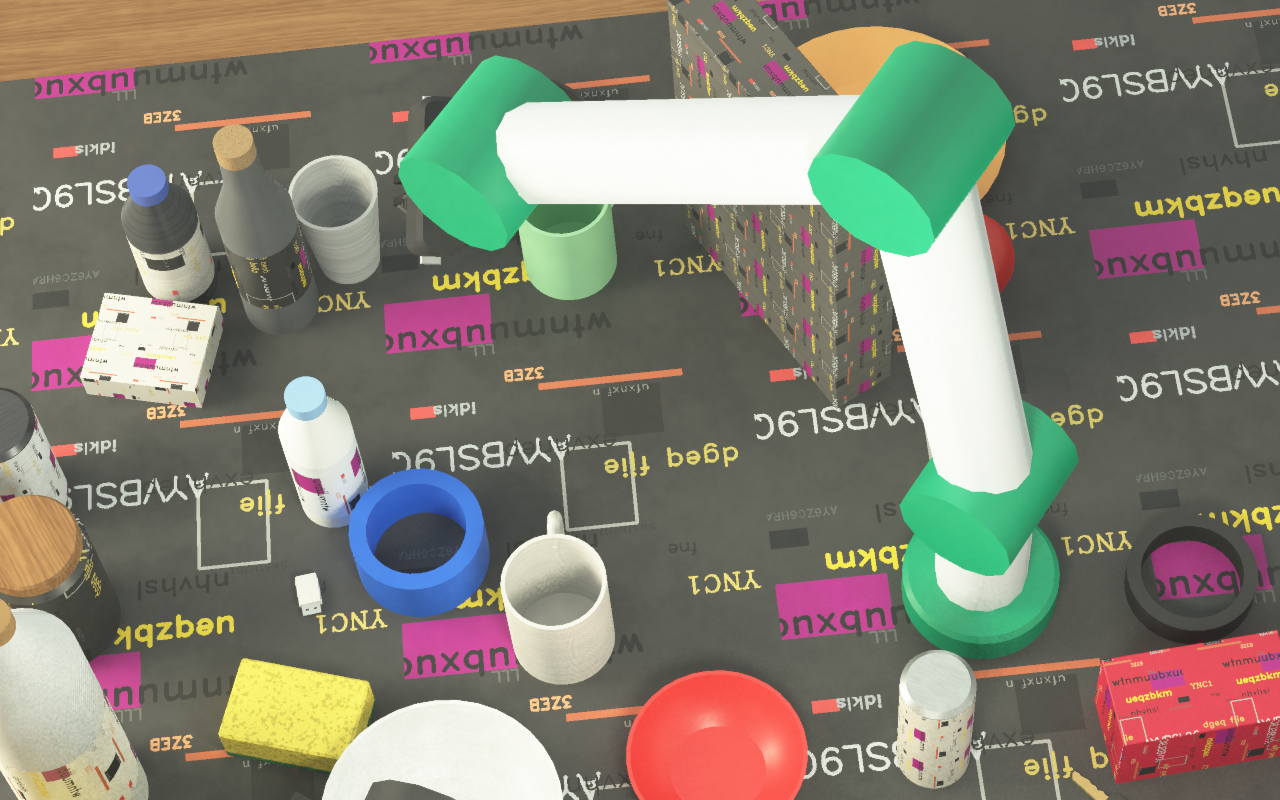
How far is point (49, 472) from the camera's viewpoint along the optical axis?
2321 millimetres

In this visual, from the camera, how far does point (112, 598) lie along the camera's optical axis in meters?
2.29

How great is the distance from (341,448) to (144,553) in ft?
0.66

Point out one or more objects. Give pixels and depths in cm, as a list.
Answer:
- mug (558, 606): 230.4 cm

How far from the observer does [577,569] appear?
2268mm

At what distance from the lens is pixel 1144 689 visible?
2.17 metres

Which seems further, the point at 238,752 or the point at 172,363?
the point at 172,363

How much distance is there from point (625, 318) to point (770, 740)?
385 mm

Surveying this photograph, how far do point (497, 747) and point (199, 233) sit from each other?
1.593ft

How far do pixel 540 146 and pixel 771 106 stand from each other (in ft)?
0.58

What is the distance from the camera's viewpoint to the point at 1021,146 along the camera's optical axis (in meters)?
2.49

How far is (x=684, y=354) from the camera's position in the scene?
2.41 meters

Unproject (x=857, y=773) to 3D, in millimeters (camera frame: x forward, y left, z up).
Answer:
(2229, -159, -273)

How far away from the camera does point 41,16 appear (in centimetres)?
340.2

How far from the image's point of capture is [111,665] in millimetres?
2305

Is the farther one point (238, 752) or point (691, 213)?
point (691, 213)

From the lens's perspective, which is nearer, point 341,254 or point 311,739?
point 311,739

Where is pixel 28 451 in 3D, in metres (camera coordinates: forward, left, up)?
(2.274, 0.456, -0.038)
